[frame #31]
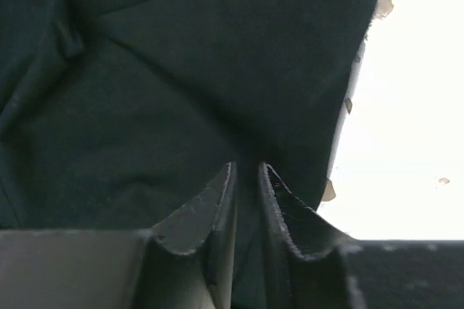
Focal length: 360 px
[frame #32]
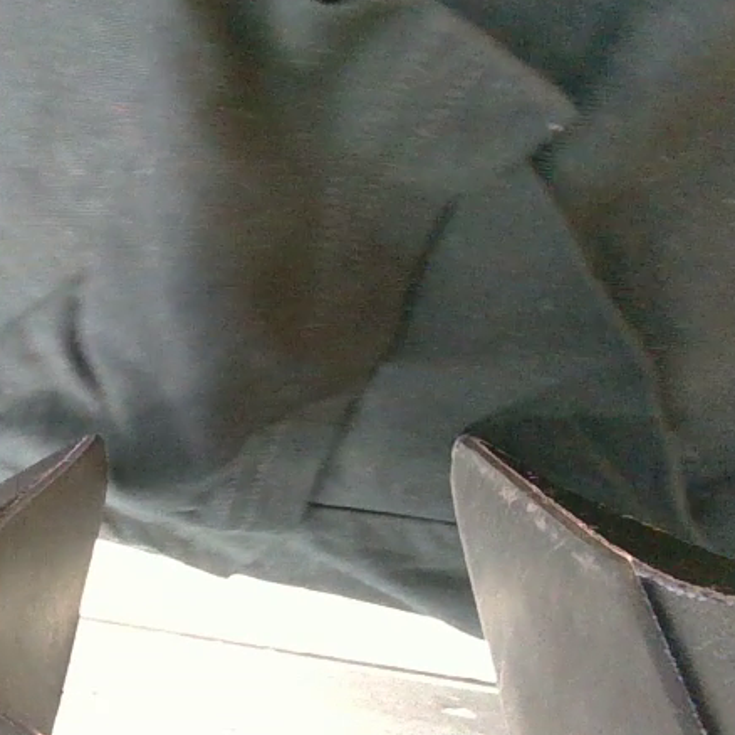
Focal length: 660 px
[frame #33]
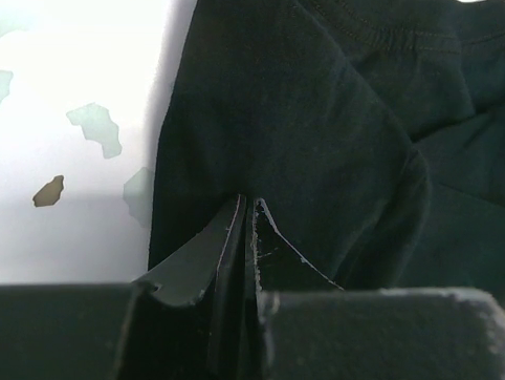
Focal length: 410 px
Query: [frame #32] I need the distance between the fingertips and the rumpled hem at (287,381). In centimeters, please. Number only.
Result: 1.8
